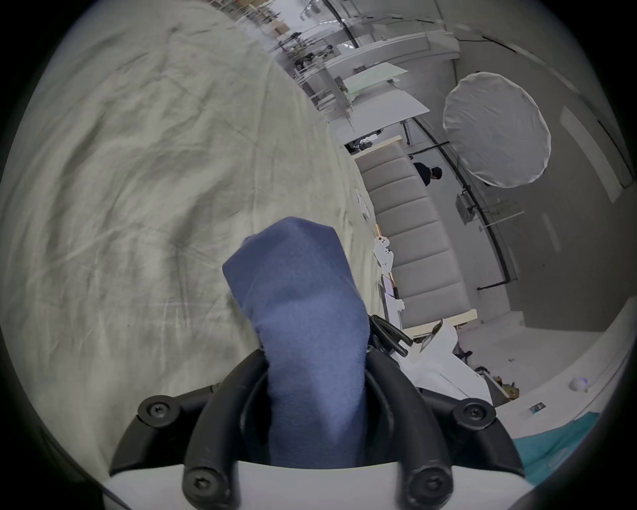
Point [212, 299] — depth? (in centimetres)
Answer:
It's roughly 11.6 centimetres from the lens.
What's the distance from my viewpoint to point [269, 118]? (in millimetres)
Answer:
About 275 millimetres.
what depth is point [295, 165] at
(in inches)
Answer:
About 12.3 inches.
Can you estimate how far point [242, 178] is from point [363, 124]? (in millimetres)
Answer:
They're about 3125 millimetres apart.
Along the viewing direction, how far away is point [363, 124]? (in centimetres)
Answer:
Approximately 245.4 centimetres.
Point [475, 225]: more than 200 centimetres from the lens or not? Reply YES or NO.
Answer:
YES
